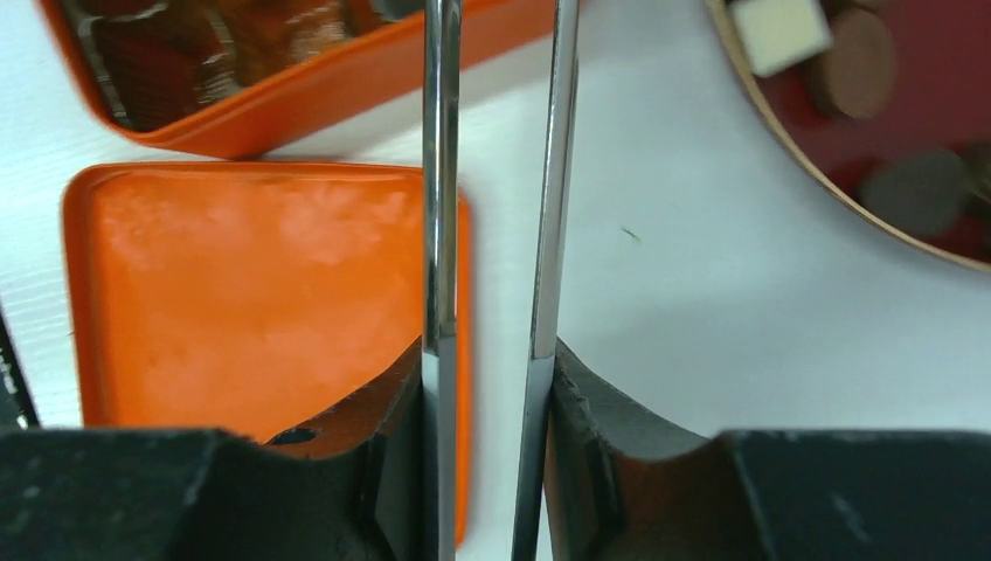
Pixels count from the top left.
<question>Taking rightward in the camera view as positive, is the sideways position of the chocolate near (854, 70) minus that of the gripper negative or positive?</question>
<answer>positive</answer>
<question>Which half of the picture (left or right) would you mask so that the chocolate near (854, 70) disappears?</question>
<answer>right</answer>
